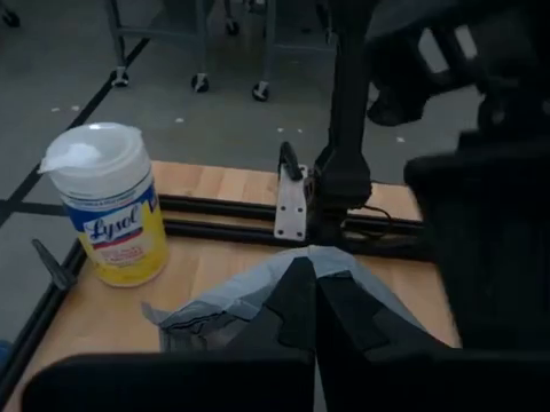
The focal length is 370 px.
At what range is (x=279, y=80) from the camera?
9.593 ft

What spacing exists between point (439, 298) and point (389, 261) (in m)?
0.093

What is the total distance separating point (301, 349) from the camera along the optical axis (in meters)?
0.058

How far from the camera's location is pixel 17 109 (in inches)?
97.42

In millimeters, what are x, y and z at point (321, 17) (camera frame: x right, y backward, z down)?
(373, -2966, -1513)

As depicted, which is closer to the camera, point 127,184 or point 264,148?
point 127,184

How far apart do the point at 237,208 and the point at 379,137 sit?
202.5 centimetres

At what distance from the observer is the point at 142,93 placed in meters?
2.679

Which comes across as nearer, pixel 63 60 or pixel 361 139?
pixel 361 139

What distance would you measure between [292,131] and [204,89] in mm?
799

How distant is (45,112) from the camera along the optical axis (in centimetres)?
246.3

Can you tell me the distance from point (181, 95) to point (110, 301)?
239.8 cm

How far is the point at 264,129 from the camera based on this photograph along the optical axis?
243.0cm

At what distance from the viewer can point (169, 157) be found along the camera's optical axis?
216.4 centimetres

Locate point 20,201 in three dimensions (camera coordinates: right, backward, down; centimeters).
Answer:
(-129.1, -188.4, -2.0)

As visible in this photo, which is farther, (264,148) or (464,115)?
(464,115)

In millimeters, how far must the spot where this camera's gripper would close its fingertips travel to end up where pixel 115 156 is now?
363

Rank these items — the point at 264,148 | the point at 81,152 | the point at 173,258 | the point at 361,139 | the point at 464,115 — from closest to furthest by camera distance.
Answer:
the point at 81,152, the point at 361,139, the point at 173,258, the point at 264,148, the point at 464,115

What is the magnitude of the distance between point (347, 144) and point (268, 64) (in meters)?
2.369

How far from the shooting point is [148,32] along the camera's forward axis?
262.0cm

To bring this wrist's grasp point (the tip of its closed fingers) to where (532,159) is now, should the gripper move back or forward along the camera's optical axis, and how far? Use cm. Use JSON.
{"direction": "back", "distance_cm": 2.1}

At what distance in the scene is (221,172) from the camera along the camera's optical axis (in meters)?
0.730

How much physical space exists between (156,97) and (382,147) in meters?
1.606

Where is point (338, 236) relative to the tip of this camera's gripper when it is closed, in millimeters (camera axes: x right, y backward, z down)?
(90, -483, 29)

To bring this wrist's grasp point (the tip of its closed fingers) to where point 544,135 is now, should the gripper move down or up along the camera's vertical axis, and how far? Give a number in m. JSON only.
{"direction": "up", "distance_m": 0.037}

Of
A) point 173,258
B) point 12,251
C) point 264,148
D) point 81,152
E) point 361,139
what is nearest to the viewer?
point 81,152

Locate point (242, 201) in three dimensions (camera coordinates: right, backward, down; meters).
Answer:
(-0.058, -0.669, -0.007)
